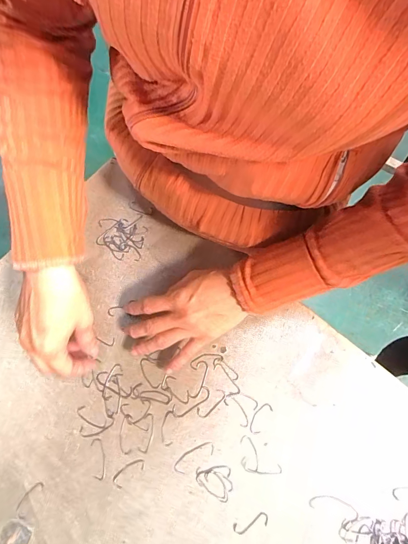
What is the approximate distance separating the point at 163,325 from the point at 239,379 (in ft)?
0.373

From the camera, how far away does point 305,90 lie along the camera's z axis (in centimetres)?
15.5

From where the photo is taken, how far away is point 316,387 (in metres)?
0.380

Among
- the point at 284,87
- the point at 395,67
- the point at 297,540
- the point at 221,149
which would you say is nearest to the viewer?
the point at 395,67

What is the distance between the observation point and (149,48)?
0.578 ft

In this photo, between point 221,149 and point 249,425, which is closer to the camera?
point 221,149

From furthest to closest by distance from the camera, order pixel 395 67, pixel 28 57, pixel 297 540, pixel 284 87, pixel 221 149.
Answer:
pixel 297 540 > pixel 28 57 > pixel 221 149 > pixel 284 87 > pixel 395 67

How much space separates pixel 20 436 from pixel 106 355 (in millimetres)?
125

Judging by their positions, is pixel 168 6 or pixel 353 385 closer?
pixel 168 6

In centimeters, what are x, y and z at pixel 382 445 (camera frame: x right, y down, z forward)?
(20.0, 19.5, 36.4)

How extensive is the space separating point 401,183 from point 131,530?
43.0 cm

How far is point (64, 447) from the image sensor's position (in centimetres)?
36.2

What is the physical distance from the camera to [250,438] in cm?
36.5

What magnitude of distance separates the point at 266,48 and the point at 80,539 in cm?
45.2

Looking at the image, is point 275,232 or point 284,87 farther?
point 275,232

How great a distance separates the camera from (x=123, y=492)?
349 mm

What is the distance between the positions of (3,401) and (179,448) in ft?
0.688

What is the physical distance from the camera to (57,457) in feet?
1.179

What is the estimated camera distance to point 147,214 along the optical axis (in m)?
0.442

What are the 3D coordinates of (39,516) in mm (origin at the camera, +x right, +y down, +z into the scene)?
(-174, 258, 344)

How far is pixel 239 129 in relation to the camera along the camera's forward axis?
221mm

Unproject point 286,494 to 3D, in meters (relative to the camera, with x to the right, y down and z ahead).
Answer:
(0.088, 0.238, 0.349)

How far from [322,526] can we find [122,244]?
392 mm
